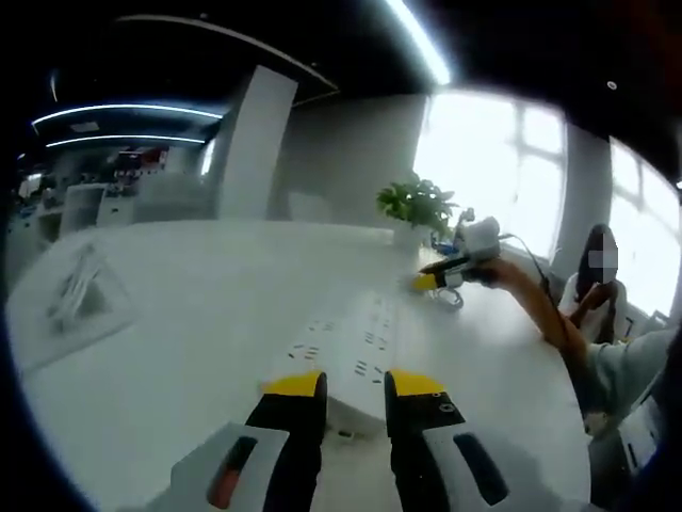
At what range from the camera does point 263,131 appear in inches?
85.30

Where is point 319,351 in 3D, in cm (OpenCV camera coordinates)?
(-2.5, 6.8, 17.2)

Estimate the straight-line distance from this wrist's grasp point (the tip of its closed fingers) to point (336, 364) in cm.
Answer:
4.3

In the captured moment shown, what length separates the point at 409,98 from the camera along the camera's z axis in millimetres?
1936

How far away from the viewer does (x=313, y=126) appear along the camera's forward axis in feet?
8.438

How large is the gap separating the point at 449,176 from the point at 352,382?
7.359ft

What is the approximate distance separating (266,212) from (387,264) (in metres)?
2.680

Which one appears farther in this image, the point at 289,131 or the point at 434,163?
the point at 289,131

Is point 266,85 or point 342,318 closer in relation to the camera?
point 342,318

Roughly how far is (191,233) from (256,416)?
57.6 centimetres

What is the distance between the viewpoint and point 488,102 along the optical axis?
5.010 ft

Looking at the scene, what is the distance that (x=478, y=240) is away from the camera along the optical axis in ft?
1.182

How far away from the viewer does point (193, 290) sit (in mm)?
240

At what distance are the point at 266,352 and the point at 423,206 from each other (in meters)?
0.848

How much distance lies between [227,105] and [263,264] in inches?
113.82

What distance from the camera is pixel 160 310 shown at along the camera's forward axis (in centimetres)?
18.0

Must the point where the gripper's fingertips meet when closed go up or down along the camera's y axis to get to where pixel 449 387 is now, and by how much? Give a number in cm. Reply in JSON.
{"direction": "down", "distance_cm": 6.7}

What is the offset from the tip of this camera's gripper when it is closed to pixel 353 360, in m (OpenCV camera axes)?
(0.005, 0.023, 0.044)

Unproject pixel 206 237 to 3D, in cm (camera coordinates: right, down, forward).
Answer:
(-34.9, -7.1, 46.8)

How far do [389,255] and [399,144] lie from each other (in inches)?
75.40

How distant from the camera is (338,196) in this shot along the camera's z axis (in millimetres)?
2558

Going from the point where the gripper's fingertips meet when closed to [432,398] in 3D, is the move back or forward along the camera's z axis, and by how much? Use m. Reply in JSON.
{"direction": "back", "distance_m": 0.044}

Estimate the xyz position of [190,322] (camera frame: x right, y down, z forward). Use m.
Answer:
(-0.163, 0.057, 0.185)

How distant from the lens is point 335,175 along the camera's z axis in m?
2.538

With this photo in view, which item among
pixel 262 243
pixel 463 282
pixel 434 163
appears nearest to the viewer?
pixel 463 282

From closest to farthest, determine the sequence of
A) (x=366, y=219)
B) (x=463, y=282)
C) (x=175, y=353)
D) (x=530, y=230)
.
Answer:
1. (x=175, y=353)
2. (x=463, y=282)
3. (x=530, y=230)
4. (x=366, y=219)

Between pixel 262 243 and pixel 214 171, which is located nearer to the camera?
pixel 262 243
